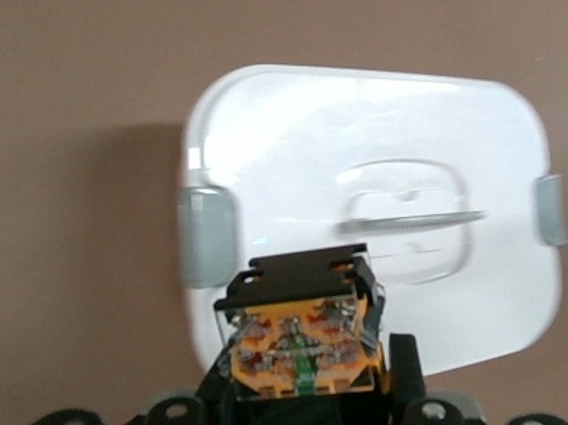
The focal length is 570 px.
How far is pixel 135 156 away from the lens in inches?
20.13

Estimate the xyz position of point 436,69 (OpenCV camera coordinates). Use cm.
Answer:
(17.8, -16.7, 64.0)

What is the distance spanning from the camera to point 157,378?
0.51 metres

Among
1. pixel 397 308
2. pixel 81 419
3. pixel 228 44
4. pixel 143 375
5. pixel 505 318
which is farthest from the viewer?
pixel 228 44

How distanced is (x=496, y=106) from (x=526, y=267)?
0.471 feet

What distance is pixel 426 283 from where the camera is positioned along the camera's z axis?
0.44m

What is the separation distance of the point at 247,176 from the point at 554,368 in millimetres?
518

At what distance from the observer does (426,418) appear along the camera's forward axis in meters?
0.12

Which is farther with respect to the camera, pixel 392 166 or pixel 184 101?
pixel 184 101

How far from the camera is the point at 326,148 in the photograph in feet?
1.34

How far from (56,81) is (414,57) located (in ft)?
1.21

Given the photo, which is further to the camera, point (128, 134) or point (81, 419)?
point (128, 134)

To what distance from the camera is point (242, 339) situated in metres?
0.14

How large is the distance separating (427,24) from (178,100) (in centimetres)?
30.9

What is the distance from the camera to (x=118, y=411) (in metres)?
0.50

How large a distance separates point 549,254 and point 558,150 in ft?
0.91

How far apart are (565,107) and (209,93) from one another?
0.55 meters

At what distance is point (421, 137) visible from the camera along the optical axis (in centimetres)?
44.0

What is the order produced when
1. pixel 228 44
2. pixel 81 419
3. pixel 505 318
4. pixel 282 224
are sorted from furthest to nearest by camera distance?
pixel 228 44 → pixel 505 318 → pixel 282 224 → pixel 81 419

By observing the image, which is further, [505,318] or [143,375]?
[143,375]

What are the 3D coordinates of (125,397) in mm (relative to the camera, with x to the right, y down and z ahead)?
(-129, 153, 502)

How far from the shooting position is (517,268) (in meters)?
0.48

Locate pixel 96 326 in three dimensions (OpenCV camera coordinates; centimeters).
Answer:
(-15.2, 9.2, 49.6)
